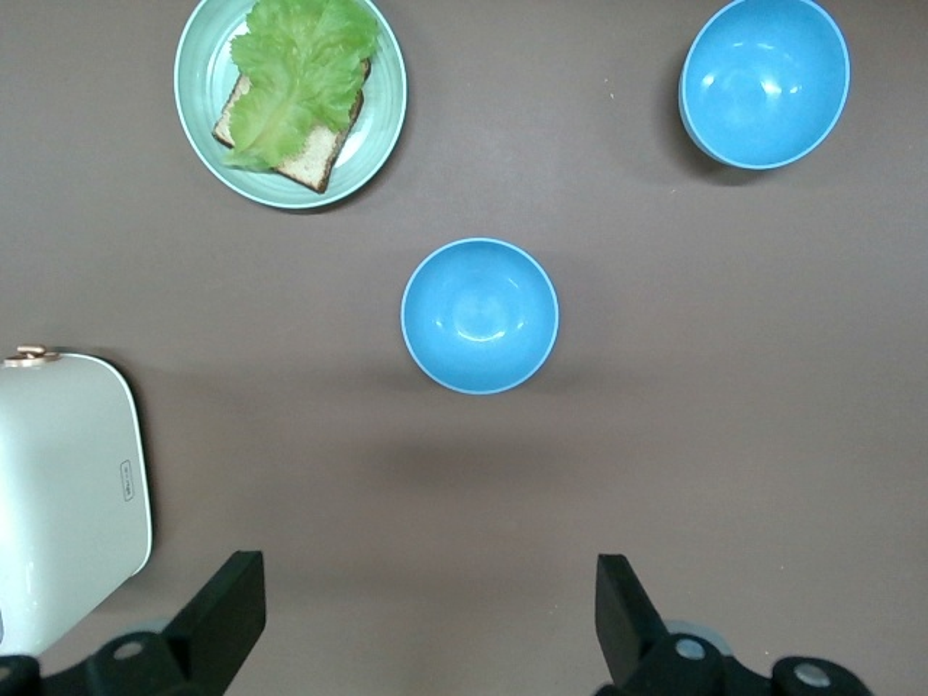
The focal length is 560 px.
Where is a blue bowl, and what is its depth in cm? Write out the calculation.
Location: (479, 315)
Edges: (400, 316), (557, 316)
Size in pixels = 557 − 400 = 157 px
Physical size ≈ 13.8 cm
Distance from the camera = focal length × physical size ÷ size in pixels = 560 × 13.8 ÷ 157 = 49.2 cm
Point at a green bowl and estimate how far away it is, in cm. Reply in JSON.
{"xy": [205, 68], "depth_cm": 50.1}
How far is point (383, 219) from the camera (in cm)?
52.9
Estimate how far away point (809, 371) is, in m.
0.543
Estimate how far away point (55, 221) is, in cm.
53.4
